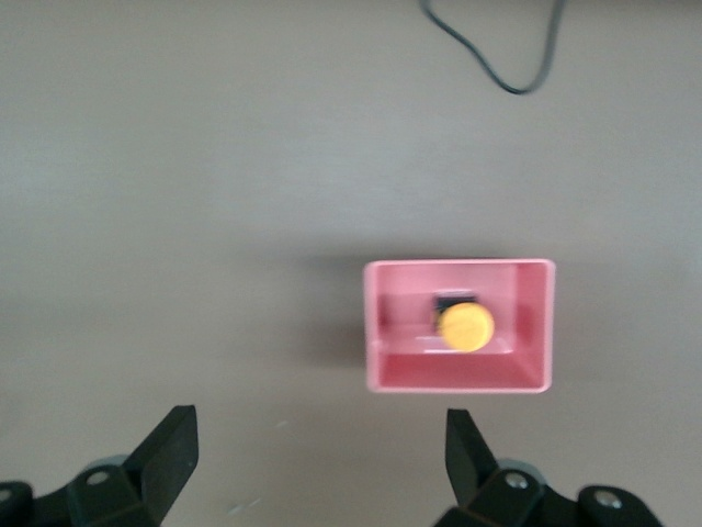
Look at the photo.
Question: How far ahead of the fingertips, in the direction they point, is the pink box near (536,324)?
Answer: around 0.190 metres

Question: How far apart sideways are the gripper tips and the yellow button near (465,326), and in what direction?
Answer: 0.099 metres right

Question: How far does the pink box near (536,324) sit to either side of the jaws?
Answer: 0.166 metres right

